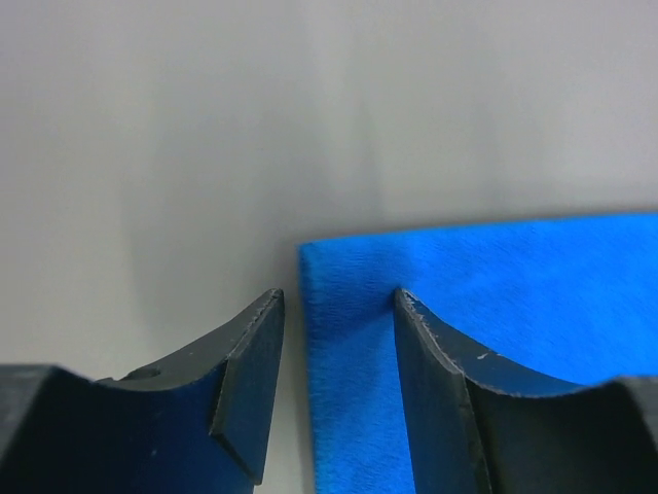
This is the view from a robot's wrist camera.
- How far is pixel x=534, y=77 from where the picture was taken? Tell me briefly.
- The distance from the camera to pixel x=534, y=77 is 17.9cm.
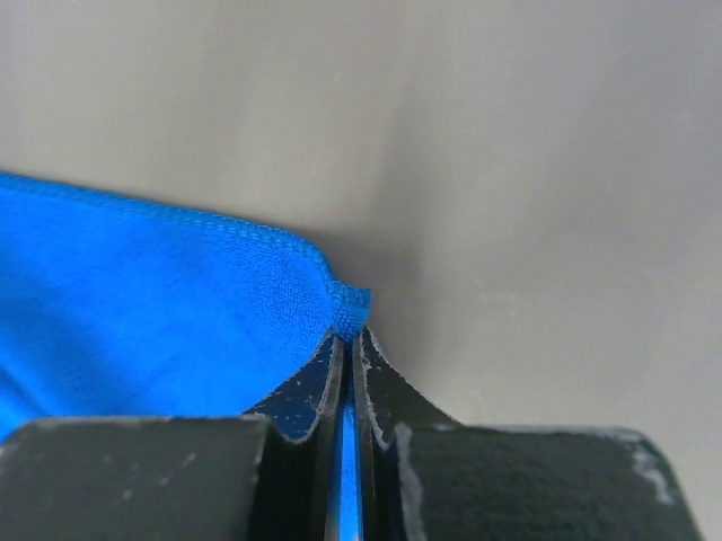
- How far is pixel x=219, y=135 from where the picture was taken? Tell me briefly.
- The distance from the camera to pixel x=219, y=135 is 14.7cm.
